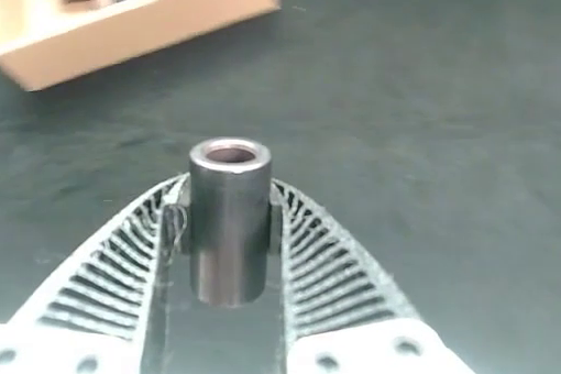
Operator: Jaw opening for the dark sleeve at <230, 234>?
Robot: 2.0 cm.
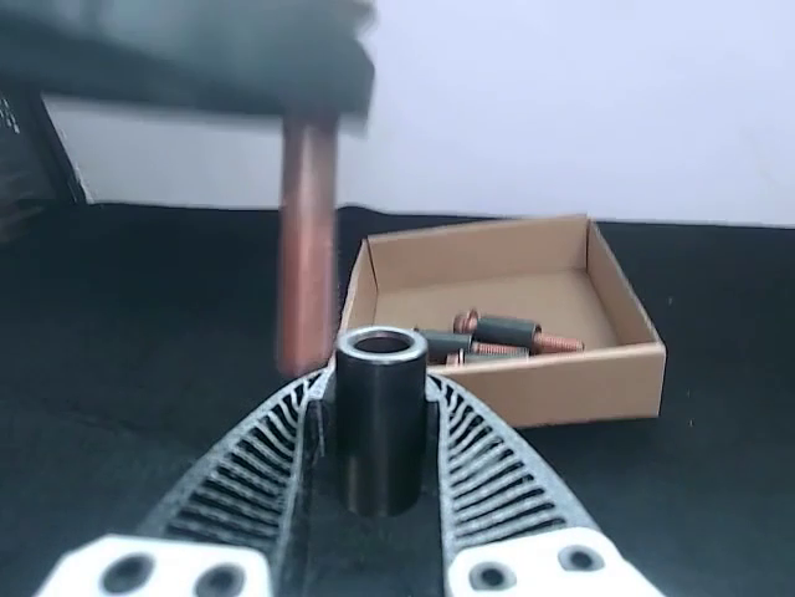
Operator: Jaw opening for the black sleeve at <380, 416>?
Robot: 1.9 cm.
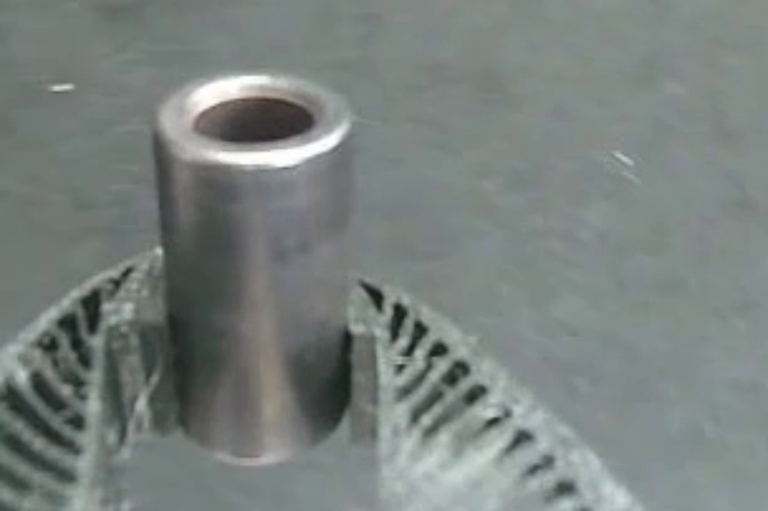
Operator: Jaw opening for the sleeve at <253, 259>?
Robot: 2.0 cm.
